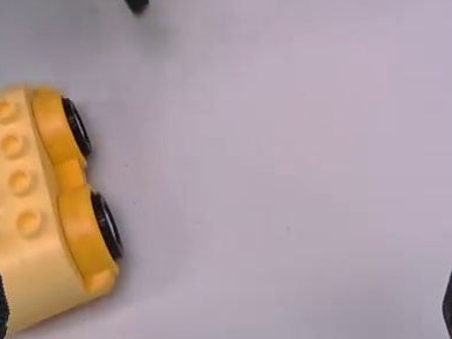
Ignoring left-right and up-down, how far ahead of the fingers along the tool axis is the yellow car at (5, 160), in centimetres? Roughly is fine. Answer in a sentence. Along the tool axis, the yellow car at (5, 160) sits beyond the tool tip by 7 centimetres.
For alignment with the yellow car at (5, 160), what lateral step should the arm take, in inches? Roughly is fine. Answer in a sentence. The arm's lateral step to align the jaws with the yellow car at (5, 160) is 3 inches left.
